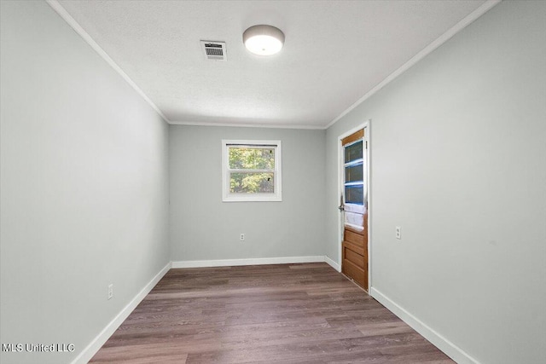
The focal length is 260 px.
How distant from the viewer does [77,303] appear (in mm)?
1857

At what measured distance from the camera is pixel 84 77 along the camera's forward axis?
1.97 m

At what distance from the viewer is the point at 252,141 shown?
470 cm

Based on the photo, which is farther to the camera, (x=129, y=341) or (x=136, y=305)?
(x=136, y=305)

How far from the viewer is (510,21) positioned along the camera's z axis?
1.59 m

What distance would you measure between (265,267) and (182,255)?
4.77ft

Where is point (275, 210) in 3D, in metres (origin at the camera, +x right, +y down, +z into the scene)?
(0.04, 0.53, 4.74)

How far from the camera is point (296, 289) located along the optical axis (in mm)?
3457

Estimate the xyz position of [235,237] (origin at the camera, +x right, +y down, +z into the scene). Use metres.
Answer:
(-0.66, 0.98, 4.62)

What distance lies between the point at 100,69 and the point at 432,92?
282cm

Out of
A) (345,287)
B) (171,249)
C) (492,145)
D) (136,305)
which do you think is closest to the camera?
(492,145)

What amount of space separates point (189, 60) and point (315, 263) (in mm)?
3761

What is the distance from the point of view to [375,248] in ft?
10.3

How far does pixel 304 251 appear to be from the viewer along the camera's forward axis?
4.79 m

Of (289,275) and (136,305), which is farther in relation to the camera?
(289,275)

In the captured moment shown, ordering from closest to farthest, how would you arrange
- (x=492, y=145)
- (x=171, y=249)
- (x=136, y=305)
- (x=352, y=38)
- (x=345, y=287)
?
1. (x=492, y=145)
2. (x=352, y=38)
3. (x=136, y=305)
4. (x=345, y=287)
5. (x=171, y=249)

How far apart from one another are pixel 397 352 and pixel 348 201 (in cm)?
217

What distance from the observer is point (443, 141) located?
2.10m

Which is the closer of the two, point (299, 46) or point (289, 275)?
point (299, 46)

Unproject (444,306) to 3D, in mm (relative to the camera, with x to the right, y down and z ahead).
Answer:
(1373, 1000, 2094)

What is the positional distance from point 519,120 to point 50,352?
313cm

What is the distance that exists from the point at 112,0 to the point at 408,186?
9.06 feet

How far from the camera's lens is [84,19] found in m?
1.83
